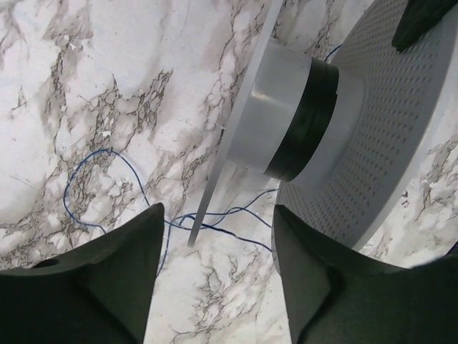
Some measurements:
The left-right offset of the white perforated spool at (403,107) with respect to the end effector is three inches right.
